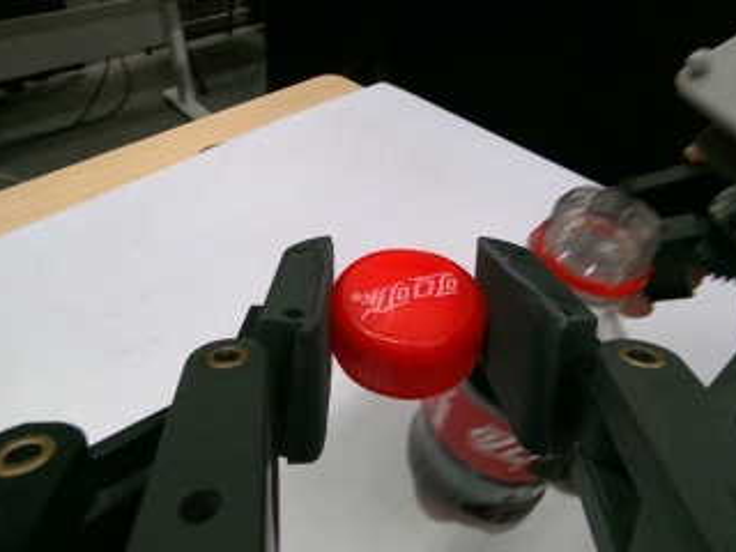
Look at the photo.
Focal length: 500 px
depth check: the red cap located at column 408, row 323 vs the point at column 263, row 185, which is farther The point at column 263, row 185 sits farther back.
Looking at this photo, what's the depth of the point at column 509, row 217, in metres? The camera is 0.478 metres from the point at column 509, row 217.
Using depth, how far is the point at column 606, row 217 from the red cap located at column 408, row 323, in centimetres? The distance is about 7.5 centimetres.
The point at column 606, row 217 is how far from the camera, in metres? Roughly 0.135 metres from the viewpoint.
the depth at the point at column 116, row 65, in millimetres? 1813 millimetres, roughly.
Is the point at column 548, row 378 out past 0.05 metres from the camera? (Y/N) Y
